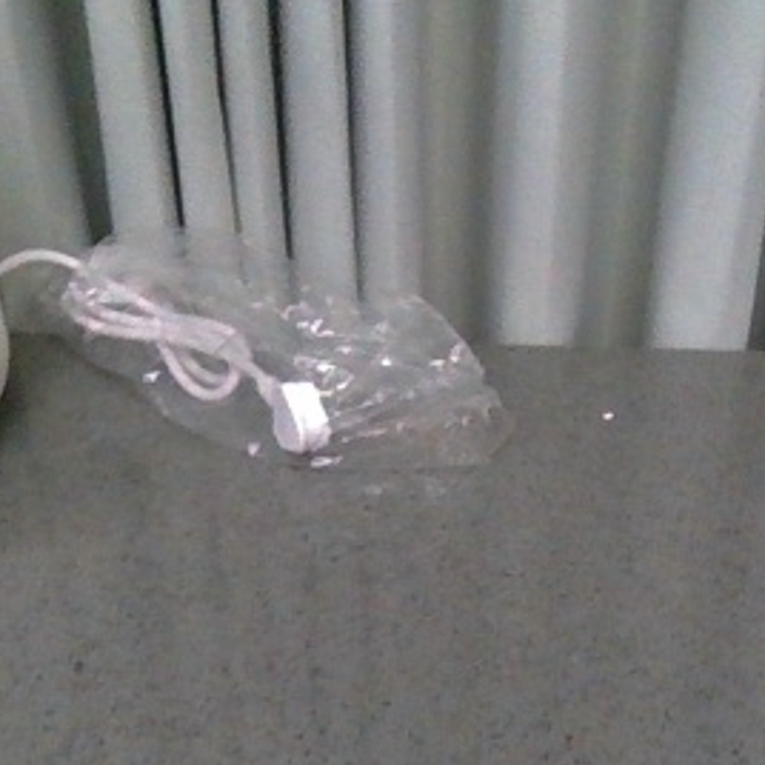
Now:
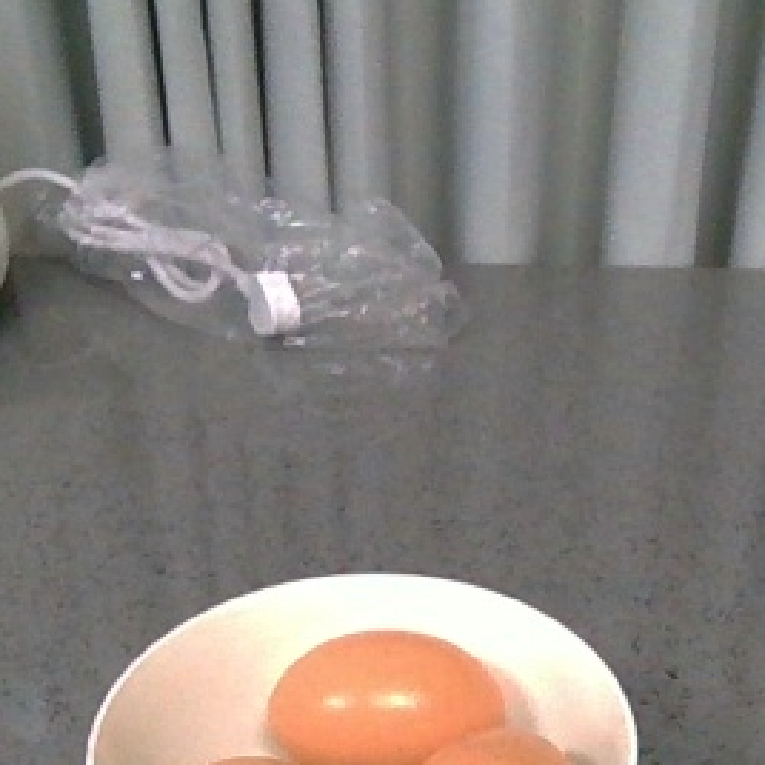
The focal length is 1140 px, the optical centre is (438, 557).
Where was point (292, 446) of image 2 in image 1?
[327, 609]
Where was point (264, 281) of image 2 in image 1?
[289, 394]
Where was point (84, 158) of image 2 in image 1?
[90, 234]
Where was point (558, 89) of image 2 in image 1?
[604, 158]
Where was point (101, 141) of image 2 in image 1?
[108, 217]
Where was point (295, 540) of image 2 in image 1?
[337, 752]
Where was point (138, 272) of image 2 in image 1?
[152, 372]
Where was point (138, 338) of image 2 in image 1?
[151, 450]
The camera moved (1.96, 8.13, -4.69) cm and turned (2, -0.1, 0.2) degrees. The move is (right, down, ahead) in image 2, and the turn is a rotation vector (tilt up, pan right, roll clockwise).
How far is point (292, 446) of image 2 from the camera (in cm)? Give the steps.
Same point in image 1: (327, 609)
Lens distortion: small
Without the rotation = (327, 609) rotated by (-2, 0.1, -0.2) degrees = (329, 649)
Shift in y = 649 − 446 = 203 px
Pixels from centre = 649 − 557 = 92 px
Depth = (focal length × move down − pixels from centre × move ahead) / shift = (1140 × 8.13 − 92 × (-4.69)) / 203 = (9268.2 − (-431.48)) / 203 = 9699.68 / 203 = 47.8 cm
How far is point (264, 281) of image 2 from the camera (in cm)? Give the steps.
Same point in image 1: (289, 394)
Lens distortion: small
Without the rotation = (289, 394) rotated by (-2, 0.1, -0.2) degrees = (291, 435)
Shift in y = 435 − 281 = 154 px
Pixels from centre = 435 − 557 = -122 px
Depth = (focal length × move down − pixels from centre × move ahead) / shift = (1140 × 8.13 − (-122) × (-4.69)) / 154 = (9268.2 − 572.18) / 154 = 8696.02 / 154 = 56.5 cm
